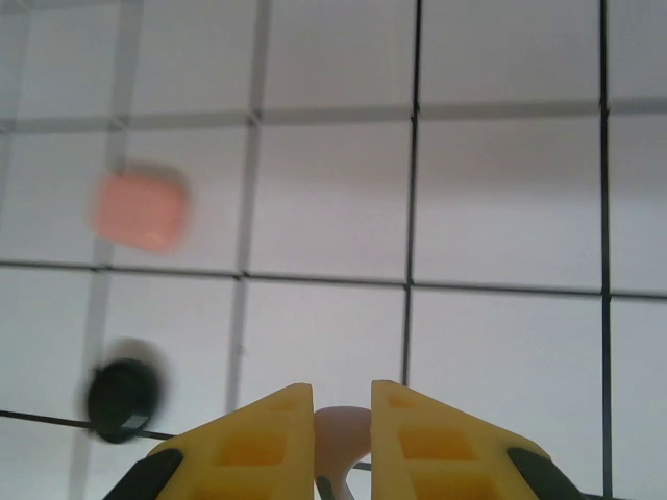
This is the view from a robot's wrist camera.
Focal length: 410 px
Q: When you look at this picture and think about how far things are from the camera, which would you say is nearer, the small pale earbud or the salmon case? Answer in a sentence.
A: The small pale earbud is nearer the lens.
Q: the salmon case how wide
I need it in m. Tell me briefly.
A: roughly 0.057 m
